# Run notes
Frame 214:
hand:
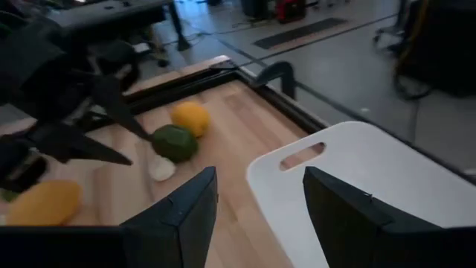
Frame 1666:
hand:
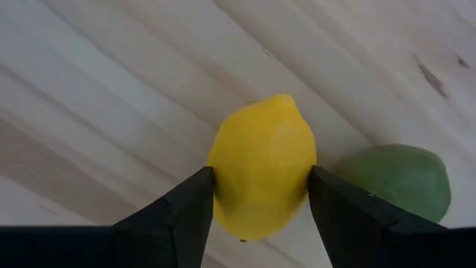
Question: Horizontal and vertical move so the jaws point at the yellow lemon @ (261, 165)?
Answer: left by 0 cm, up by 1 cm

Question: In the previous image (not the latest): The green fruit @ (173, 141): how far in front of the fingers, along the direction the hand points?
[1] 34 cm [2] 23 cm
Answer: 2

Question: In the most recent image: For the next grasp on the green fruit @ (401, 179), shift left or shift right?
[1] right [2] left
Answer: 1

